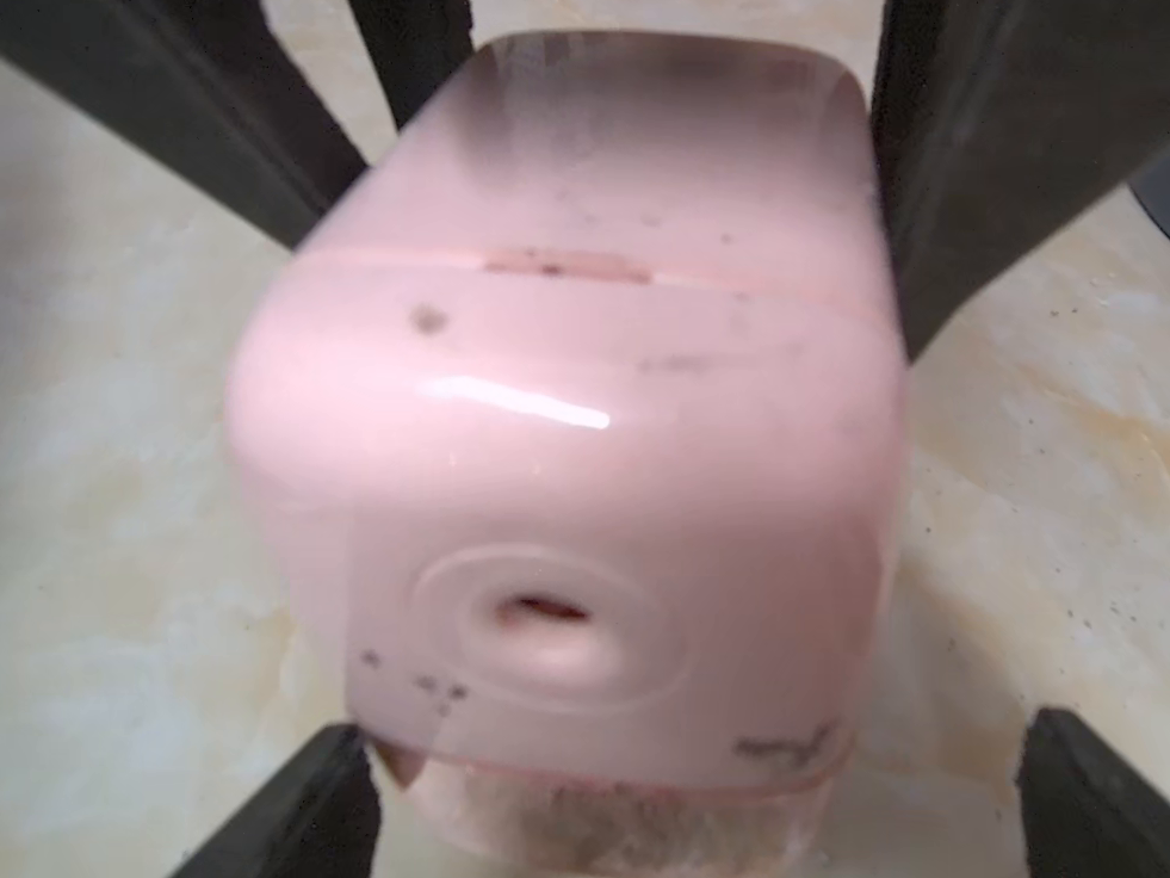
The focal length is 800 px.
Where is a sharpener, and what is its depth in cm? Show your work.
Pixel: (577, 428)
Opposite edges: (227, 429), (901, 474)
Size in the image = sqrt((901 - 227)^2 + (474 - 429)^2) = 676 px
Physical size: about 4.9 cm
Depth = focal length * physical size / size in the image = 800 * 4.9 / 676 = 5.8 cm
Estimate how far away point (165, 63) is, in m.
0.06
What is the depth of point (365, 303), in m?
0.06
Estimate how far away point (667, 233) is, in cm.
6.4
